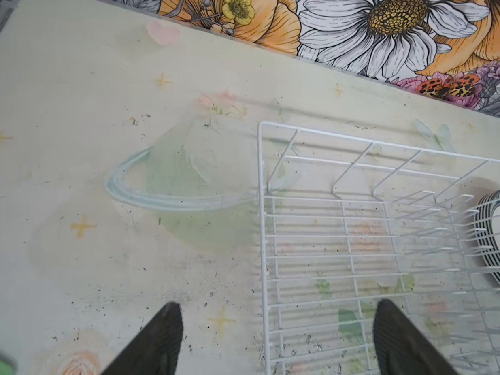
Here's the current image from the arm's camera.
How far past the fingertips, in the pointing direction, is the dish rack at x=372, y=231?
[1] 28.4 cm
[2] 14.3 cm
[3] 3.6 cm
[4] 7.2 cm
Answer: [1]
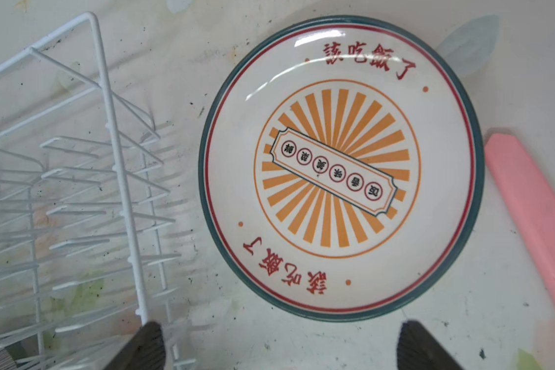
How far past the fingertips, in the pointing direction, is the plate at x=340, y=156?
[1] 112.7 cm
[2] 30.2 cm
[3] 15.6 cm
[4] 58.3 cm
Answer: [3]
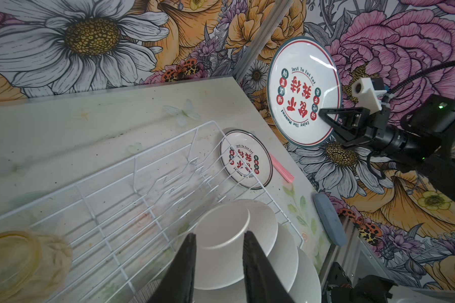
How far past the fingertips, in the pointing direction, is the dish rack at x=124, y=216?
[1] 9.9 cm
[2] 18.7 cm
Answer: [2]
